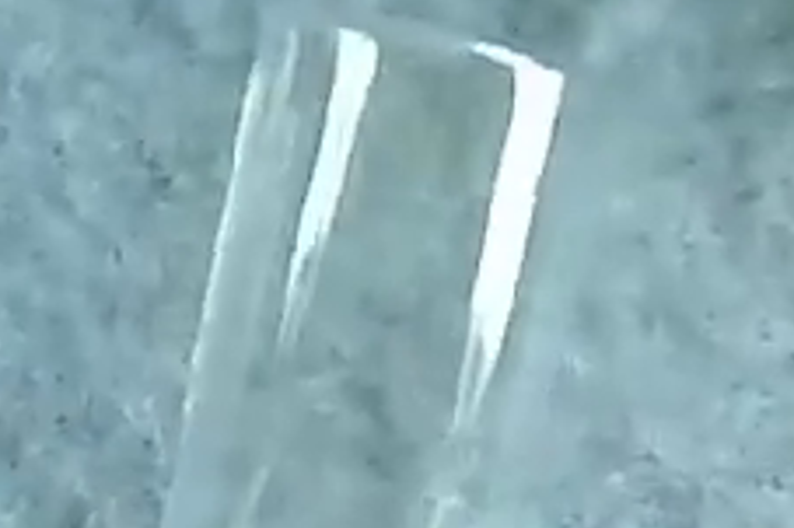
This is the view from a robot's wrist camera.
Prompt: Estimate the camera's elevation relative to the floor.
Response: About 8.0 in

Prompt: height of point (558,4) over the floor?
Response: About 0.0 in

